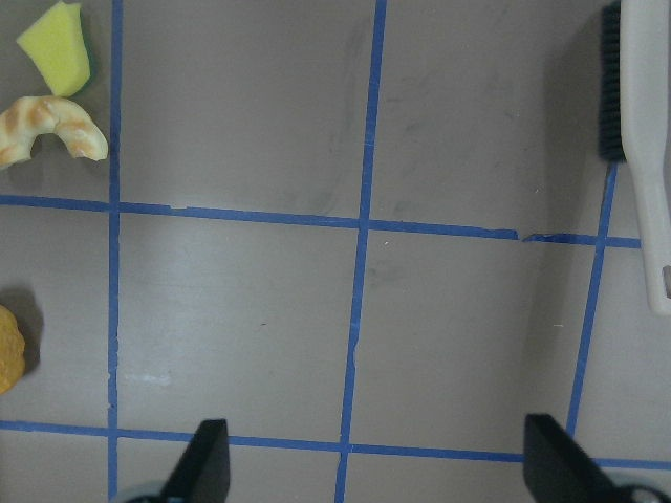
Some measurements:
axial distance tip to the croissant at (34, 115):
29.5 centimeters
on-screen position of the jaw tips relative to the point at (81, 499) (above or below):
above
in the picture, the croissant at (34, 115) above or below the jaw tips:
above
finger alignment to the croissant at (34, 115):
left by 28.9 centimeters; up by 15.5 centimeters
